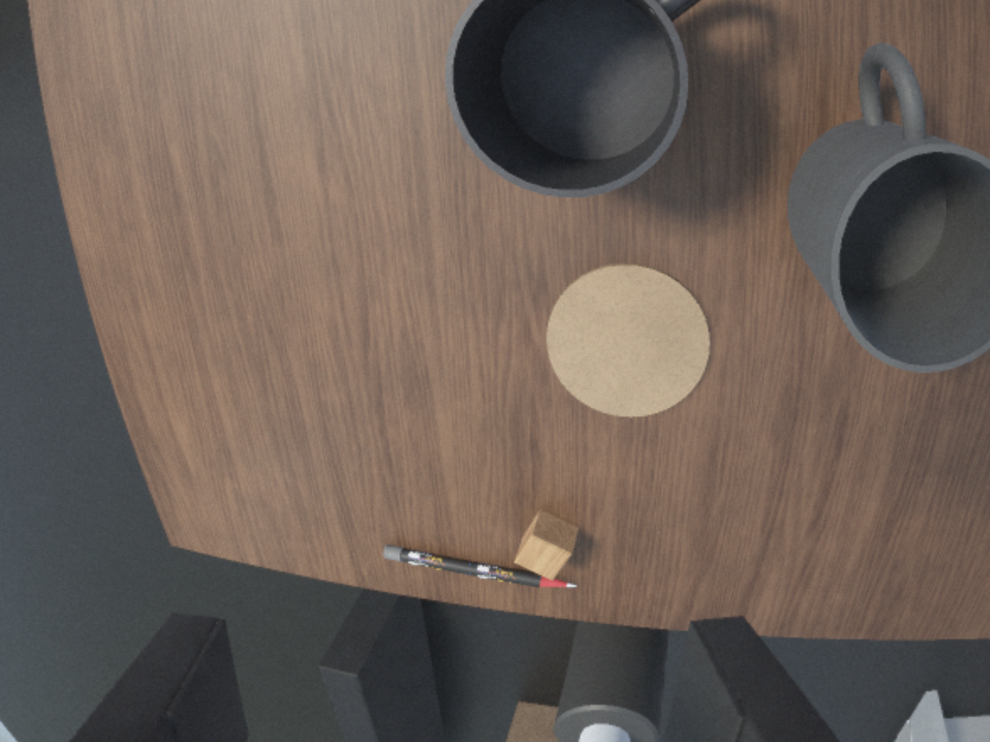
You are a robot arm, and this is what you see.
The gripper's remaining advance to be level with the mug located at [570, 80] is 0.262m.
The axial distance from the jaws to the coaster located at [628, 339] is 0.284m.
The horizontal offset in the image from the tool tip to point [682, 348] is 0.120m to the right.
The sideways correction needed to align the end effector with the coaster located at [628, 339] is 0.091m to the right.
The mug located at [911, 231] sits 0.326m from the gripper's fingertips.
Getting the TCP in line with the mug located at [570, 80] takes 0.054m to the right and 0.122m up.
